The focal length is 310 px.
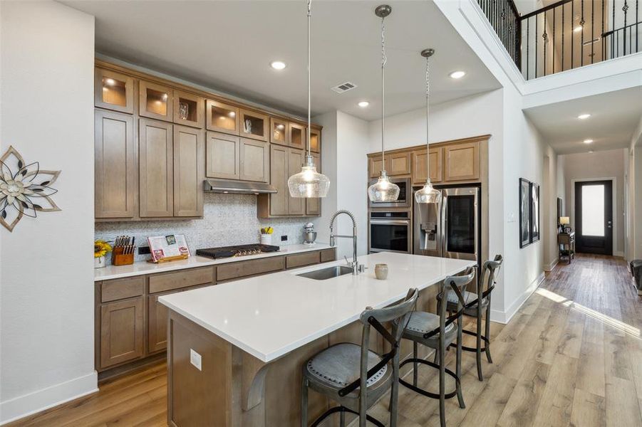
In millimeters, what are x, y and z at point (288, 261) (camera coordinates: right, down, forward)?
(-403, 605, 3846)

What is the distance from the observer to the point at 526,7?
5.41m

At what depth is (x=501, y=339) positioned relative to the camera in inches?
131

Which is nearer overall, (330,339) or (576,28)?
(330,339)

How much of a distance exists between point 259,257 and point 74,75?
2264 mm

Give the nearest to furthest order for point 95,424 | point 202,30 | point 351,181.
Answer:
point 95,424
point 202,30
point 351,181

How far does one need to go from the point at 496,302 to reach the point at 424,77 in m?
2.89

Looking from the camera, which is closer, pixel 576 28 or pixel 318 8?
pixel 318 8

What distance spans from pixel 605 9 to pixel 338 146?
582cm

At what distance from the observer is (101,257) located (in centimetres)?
270

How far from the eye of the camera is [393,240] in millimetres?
4730

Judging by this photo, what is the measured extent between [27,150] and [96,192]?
59 centimetres

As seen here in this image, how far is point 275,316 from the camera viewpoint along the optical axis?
4.90 ft

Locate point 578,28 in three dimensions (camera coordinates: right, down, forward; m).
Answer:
(5.63, -4.06, 6.70)

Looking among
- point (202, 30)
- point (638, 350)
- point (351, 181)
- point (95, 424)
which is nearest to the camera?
point (95, 424)

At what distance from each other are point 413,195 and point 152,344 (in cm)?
371

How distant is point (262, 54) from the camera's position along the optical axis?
2.96 meters

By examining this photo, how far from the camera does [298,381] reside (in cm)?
167

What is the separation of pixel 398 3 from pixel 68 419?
3.69 metres

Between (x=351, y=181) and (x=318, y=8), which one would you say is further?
(x=351, y=181)

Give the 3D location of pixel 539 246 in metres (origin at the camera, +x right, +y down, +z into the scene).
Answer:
(4.21, 0.64, 5.91)

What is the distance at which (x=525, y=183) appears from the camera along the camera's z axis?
4.62 meters

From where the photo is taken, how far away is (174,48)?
9.34 ft
